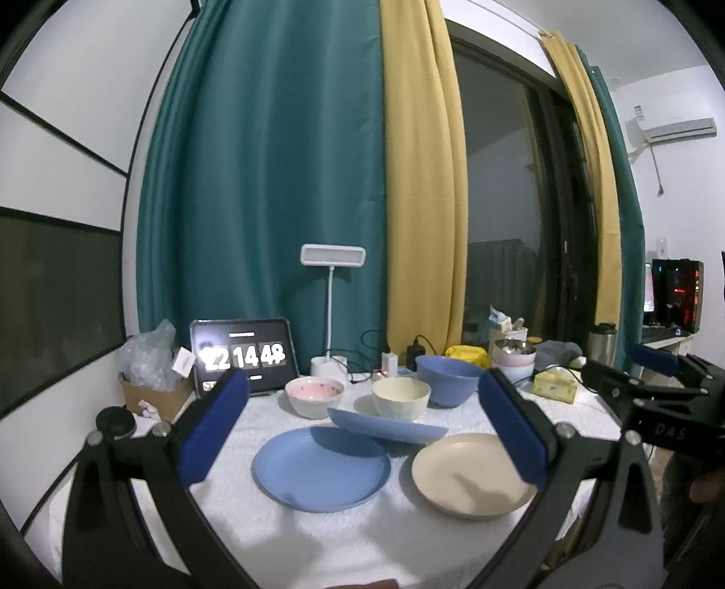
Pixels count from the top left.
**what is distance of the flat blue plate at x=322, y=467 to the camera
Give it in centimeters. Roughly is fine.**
35 cm

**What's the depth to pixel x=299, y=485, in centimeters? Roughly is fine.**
30 cm

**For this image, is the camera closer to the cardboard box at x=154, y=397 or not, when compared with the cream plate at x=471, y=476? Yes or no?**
no

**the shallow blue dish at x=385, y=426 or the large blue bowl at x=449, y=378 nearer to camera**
the shallow blue dish

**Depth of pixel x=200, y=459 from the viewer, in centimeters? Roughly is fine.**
7 cm

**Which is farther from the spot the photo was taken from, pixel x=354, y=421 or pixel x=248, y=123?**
pixel x=248, y=123

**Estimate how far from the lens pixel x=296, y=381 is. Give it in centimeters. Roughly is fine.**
57 cm

